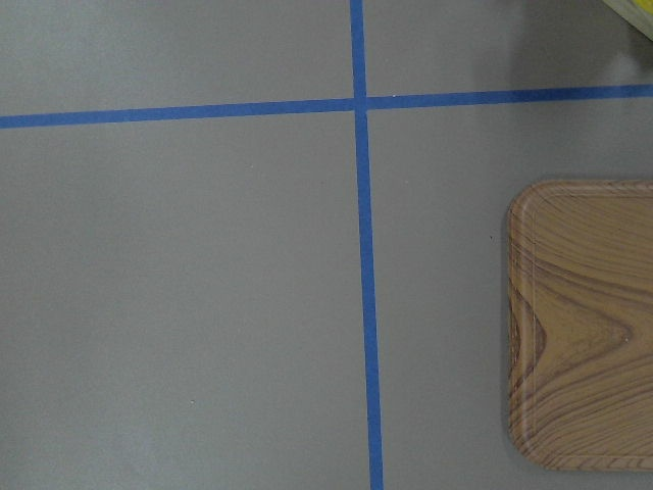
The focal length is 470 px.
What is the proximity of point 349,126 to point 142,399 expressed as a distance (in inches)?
10.78

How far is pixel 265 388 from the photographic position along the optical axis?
375 millimetres

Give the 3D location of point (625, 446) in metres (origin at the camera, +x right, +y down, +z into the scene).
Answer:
(0.221, 0.147, 0.347)

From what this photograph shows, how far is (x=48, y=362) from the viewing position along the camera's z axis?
1.253ft

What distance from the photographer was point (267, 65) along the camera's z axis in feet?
1.25

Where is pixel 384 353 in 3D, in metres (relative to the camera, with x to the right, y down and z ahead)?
(0.045, 0.084, 0.372)

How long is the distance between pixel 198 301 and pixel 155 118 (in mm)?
151

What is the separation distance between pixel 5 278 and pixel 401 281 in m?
0.32

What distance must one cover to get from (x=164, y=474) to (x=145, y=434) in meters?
0.04

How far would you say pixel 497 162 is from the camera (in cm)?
37.1

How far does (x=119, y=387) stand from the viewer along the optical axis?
0.38m

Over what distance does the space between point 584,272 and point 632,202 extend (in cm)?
6.3

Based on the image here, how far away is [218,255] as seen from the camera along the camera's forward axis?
378 mm

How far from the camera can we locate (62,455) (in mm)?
380

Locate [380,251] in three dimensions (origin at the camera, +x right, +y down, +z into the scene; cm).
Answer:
(4.2, 0.4, 37.3)

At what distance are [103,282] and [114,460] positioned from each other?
5.65 inches

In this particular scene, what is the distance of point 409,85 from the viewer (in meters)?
0.38

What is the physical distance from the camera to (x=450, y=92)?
14.71 inches
